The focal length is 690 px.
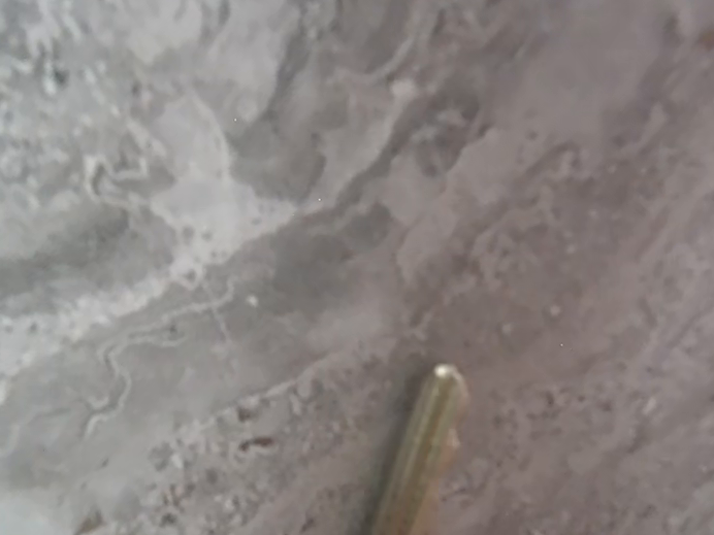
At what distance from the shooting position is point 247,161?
0.076 meters

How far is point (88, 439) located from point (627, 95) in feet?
0.240

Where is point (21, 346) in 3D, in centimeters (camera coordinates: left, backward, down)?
(3.7, -7.2, 0.8)

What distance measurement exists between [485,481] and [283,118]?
5.3 centimetres

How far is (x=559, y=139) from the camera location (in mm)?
88

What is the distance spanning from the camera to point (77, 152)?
7.0cm

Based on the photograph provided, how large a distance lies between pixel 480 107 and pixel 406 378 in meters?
0.031

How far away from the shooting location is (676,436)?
0.343ft

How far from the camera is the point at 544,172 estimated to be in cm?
8.8

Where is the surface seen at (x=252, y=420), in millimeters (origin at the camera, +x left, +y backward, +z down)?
(13, -83, 18)

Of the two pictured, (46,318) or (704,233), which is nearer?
(46,318)

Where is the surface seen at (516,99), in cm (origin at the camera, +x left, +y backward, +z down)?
(-1.7, -8.5, -1.7)

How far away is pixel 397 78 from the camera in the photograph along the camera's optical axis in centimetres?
8.0

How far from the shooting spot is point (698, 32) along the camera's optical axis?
9.1 cm

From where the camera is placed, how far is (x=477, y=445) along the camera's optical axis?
0.310 ft

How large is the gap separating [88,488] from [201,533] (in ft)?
0.052

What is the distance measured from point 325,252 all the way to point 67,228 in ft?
0.095

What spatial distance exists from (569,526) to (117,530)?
2.52 inches

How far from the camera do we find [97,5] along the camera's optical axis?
0.224 ft
